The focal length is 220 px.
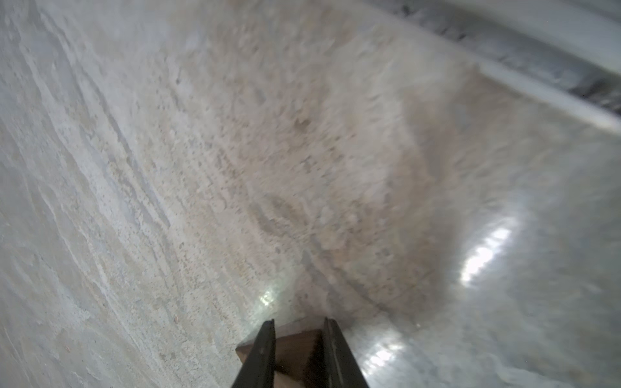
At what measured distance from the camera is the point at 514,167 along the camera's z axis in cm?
6.3

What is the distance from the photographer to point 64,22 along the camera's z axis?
4.67 inches

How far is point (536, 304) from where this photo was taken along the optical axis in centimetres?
6.7

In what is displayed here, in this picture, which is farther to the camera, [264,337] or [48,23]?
[48,23]

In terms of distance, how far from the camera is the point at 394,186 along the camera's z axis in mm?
76

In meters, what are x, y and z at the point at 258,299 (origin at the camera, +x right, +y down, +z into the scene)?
(-0.021, 0.043, 0.113)

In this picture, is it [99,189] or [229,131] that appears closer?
[229,131]

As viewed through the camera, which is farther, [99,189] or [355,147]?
[99,189]

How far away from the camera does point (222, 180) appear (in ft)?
0.341

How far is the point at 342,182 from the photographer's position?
0.083m

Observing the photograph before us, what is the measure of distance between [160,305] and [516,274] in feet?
0.608

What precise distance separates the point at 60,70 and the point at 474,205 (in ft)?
0.720

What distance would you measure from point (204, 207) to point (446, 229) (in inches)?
4.15

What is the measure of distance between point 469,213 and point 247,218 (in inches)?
3.37

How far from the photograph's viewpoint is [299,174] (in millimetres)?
88

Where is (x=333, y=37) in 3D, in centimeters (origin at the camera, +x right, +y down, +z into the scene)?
(1.1, -5.4, 7.3)

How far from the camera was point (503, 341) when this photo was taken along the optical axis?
7.3 centimetres
